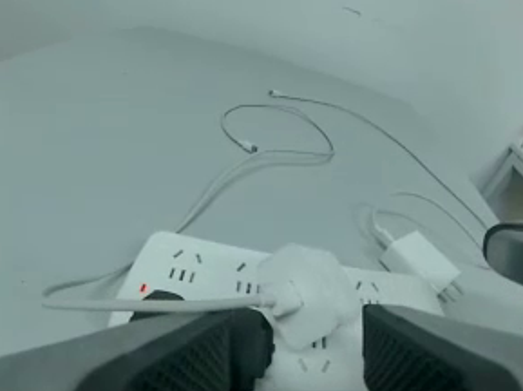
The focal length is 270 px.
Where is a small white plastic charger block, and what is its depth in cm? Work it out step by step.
Pixel: (413, 254)
Opposite edges: (394, 240), (443, 289)
Apparent size = sqrt((443 - 394)**2 + (289 - 240)**2) = 69 px
Actual size ~ 6.4 cm
Distance = focal length * actual size / apparent size = 270 * 6.4 / 69 = 25.0 cm
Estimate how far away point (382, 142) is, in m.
0.537
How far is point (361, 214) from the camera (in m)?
0.318
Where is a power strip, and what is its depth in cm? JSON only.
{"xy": [187, 267], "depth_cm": 17.0}
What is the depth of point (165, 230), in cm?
21.8
